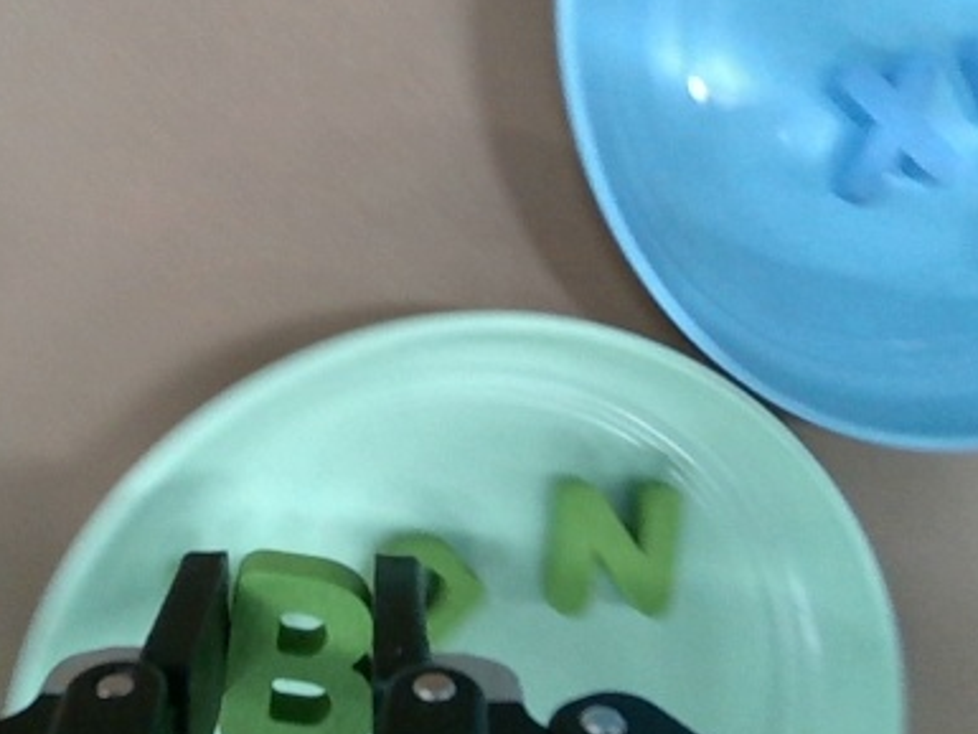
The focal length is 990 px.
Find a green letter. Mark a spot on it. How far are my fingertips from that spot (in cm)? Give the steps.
Where the fingertips would meet: pixel (299, 642), depth ≈ 16.4 cm
Green letter: pixel (593, 539), depth ≈ 22.3 cm
Forward = object depth - fingertip depth = 22.3 - 16.4 = 5.9 cm
Right of the fingertips ≈ 6.3 cm
Down from the fingertips ≈ -0.1 cm
Straight-line distance = sqrt(forward^2 + right^2 + down^2) = sqrt(5.9^2 + 6.3^2 + (-0.1)^2) = 8.6 cm
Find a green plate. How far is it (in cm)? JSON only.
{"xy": [440, 422], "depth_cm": 21.8}
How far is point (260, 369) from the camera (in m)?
0.221
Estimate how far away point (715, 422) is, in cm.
21.8
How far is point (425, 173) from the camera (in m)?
0.223
